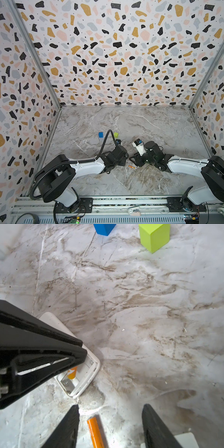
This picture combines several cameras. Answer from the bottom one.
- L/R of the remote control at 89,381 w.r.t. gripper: left
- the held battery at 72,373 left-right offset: 5 cm left
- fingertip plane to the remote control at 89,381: 6 cm
